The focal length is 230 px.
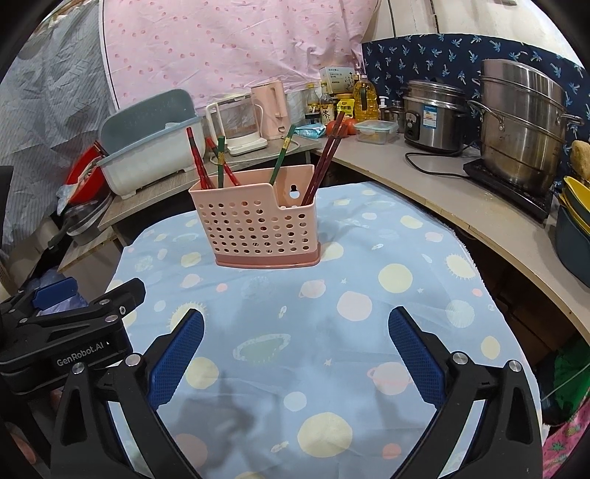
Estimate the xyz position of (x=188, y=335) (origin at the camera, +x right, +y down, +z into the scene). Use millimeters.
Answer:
(-44, 35, 80)

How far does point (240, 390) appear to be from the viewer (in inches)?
8.60

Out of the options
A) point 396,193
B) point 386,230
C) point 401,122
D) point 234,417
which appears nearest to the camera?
point 234,417

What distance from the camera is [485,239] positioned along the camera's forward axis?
317 mm

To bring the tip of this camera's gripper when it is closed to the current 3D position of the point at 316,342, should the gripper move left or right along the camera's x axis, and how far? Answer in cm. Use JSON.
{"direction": "right", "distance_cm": 2.3}

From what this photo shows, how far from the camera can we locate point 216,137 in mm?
738

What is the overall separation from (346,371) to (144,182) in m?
0.802

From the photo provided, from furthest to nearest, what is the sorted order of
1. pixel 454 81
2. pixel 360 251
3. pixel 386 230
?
pixel 454 81
pixel 386 230
pixel 360 251

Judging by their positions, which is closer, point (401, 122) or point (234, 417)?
point (234, 417)

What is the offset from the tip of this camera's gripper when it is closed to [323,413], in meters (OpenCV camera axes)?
(0.026, 0.133, 0.059)

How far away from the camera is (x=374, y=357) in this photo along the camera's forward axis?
0.760ft

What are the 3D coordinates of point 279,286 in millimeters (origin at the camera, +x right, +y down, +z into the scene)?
(-26, 58, 339)

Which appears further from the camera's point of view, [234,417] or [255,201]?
[255,201]

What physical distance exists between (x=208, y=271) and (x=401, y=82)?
1218 mm

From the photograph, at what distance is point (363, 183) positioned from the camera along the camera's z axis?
1.934 feet

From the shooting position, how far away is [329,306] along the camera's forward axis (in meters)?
0.299

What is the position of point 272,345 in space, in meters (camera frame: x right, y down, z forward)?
(-0.030, 0.119, 0.263)

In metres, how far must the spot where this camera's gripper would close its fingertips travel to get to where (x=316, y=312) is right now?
0.174

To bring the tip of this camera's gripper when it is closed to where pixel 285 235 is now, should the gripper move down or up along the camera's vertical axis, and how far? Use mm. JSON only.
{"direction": "up", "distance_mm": 55}

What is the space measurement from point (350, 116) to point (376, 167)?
51.9 cm

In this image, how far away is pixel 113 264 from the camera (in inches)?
25.69

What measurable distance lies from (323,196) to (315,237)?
235 mm

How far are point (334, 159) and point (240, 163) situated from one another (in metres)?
0.296

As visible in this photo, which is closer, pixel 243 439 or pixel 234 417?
pixel 243 439

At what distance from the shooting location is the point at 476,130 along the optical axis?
2.134 ft

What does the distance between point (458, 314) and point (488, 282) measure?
16.1 centimetres

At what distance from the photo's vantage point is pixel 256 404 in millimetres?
204
